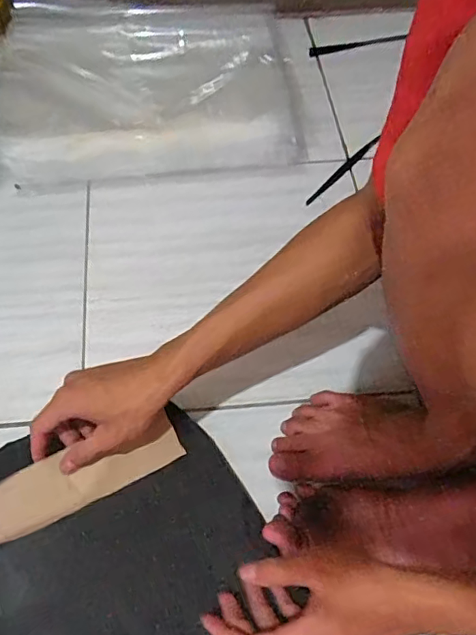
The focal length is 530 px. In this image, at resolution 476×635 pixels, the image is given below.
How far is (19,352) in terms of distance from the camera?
24.81 inches

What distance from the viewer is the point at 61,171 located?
30.28 inches

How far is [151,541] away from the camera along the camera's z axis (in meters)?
0.473

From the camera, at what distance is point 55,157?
2.529ft

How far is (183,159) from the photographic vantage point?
2.591ft

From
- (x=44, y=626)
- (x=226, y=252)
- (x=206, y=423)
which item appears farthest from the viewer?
(x=226, y=252)

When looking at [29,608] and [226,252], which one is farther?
[226,252]

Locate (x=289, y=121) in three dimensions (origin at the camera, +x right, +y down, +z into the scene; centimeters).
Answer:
(7.6, -29.0, 81.9)

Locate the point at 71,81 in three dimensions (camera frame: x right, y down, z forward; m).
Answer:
(-0.261, -0.367, 0.850)

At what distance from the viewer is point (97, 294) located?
676 mm

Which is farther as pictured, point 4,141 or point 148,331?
point 4,141

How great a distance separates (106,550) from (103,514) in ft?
0.109

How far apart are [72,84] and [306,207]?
41.7 centimetres

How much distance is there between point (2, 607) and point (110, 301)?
0.366 meters

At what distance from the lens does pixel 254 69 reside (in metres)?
0.832

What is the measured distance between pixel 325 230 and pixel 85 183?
0.428 metres

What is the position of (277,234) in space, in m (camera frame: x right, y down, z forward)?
(0.055, -0.114, 0.746)

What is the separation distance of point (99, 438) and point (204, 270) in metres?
0.310

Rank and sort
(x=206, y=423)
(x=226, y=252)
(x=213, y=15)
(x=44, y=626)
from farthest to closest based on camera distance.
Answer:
(x=213, y=15) > (x=226, y=252) > (x=206, y=423) > (x=44, y=626)

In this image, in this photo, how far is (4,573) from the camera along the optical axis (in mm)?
442

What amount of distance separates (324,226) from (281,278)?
0.062 m

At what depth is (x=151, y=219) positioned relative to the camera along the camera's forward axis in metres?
0.753
